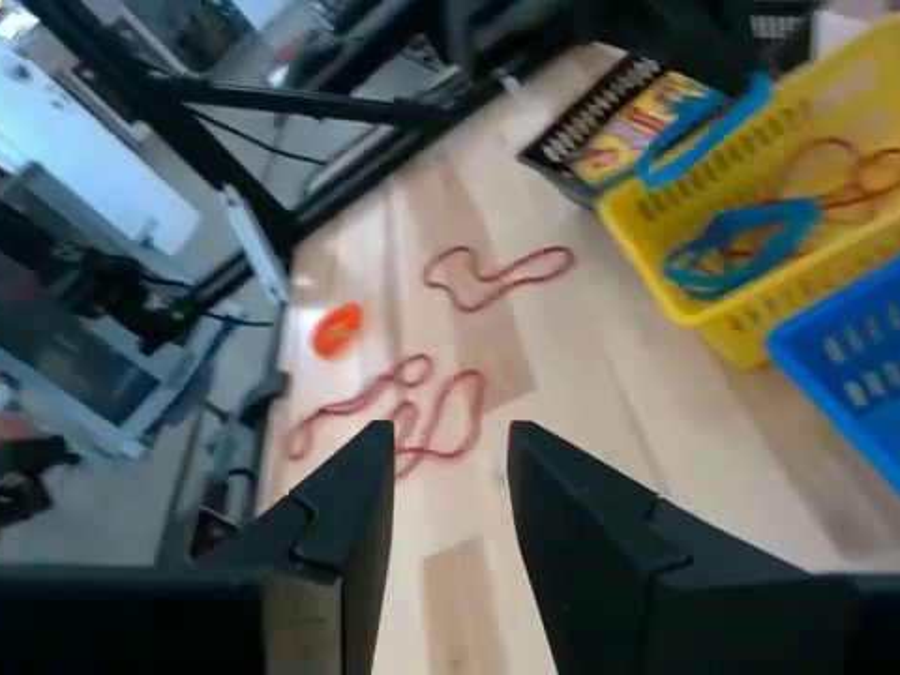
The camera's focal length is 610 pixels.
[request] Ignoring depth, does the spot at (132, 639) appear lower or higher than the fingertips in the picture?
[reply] The spot at (132, 639) is lower in the picture.
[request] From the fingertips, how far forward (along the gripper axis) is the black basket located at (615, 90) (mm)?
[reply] Around 357 mm forward.
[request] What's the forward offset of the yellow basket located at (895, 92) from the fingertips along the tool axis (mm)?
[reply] About 215 mm along the axis.
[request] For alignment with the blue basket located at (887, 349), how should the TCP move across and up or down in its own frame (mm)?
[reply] Go 167 mm right and 24 mm down.
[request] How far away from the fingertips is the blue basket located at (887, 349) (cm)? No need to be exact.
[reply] 20 cm in a straight line.
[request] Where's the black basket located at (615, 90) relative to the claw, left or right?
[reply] Right, no doubt.
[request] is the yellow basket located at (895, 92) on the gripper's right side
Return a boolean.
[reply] true
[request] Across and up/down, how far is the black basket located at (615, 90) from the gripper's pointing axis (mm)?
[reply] You'd move 141 mm right and 69 mm up.
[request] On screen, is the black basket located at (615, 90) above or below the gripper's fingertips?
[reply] The black basket located at (615, 90) appears above the gripper's fingertips in the photo.
